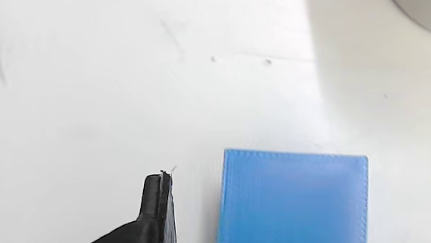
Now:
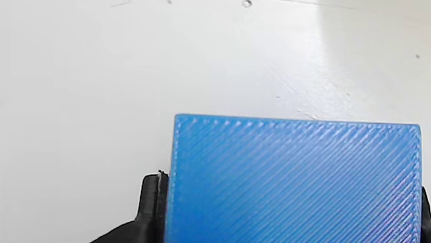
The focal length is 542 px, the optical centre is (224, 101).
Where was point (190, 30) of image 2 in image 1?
[228, 81]
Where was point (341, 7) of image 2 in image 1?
[332, 63]
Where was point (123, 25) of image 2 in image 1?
[182, 76]
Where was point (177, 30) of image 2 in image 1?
[220, 81]
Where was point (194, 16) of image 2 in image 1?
[231, 71]
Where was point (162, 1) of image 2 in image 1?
[208, 60]
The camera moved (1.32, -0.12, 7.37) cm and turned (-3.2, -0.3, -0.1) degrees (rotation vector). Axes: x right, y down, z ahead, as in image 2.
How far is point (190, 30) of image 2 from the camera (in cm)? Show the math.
Same point in image 1: (228, 81)
Lens distortion: small
Without the rotation = (228, 81) rotated by (3.2, 0.3, 0.1) degrees = (231, 51)
Parallax in x = 231 − 190 = 41 px
Pixels from centre = 231 − 224 = 7 px
Depth = (focal length × move right − pixels from centre × move ahead) ÷ parallax = (542 × 1.32 − 7 × 7.37) ÷ 41 = (715.44 − 51.59) ÷ 41 = 663.85 ÷ 41 = 16.2 cm
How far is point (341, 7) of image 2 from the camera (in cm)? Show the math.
Same point in image 1: (332, 63)
Lens distortion: too large to triangulate
Depth ≈ 15.7 cm
